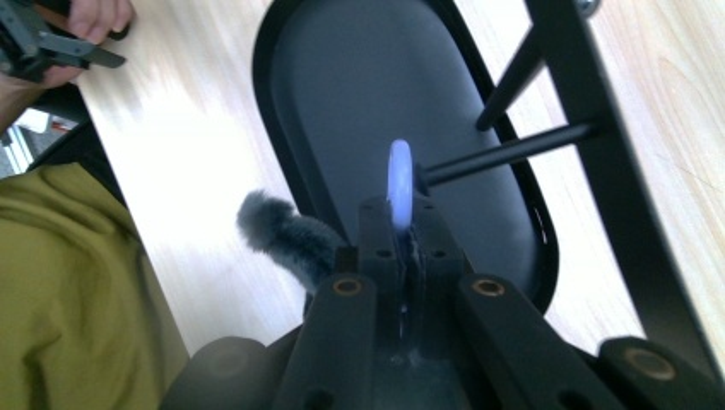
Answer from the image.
Estimate how far from the lens the peg at (503, 152) is. (in centimeters) Answer in JSON. Answer: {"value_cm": 9.1}
So how far away from us is pixel (255, 127) in this picture (centimeters)? Answer in JSON. Answer: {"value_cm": 30.3}
When you look at this photo, can you tell me which of the two, pixel (330, 299) or pixel (517, 87), is positioned farther away from the camera that took it? Answer in JSON. Answer: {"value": "pixel (517, 87)"}
Give me the direct distance from the peg at (503, 152) to pixel (500, 40). (in centimeters) Answer in JSON. Answer: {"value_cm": 20.8}
Is pixel (349, 72) less than 10 cm out from the lens? Answer in JSON. Answer: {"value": false}
